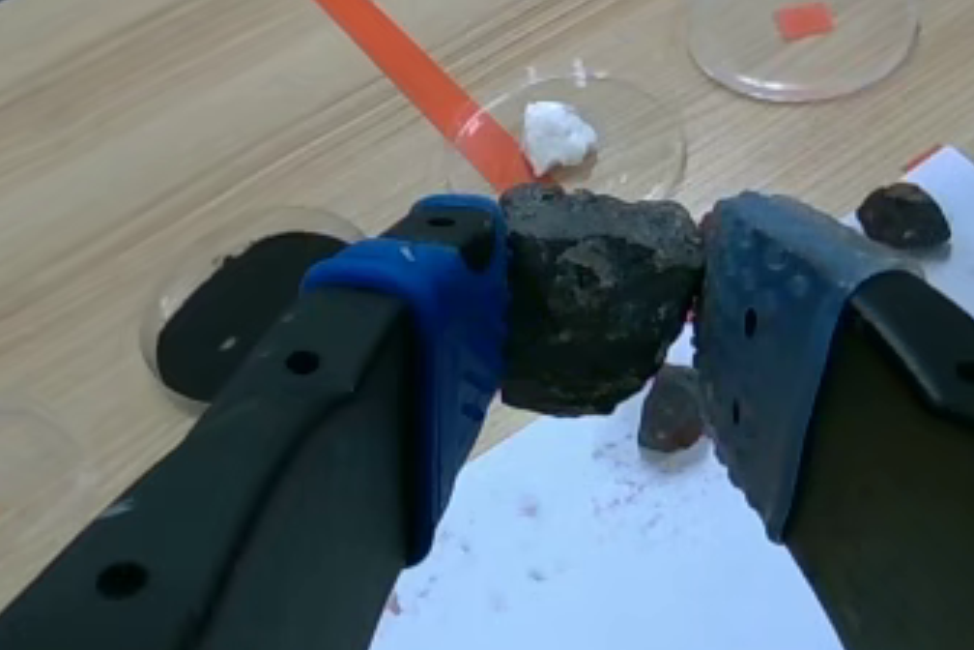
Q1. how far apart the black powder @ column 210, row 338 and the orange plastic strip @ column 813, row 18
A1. about 0.27 m

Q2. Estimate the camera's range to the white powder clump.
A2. about 0.43 m

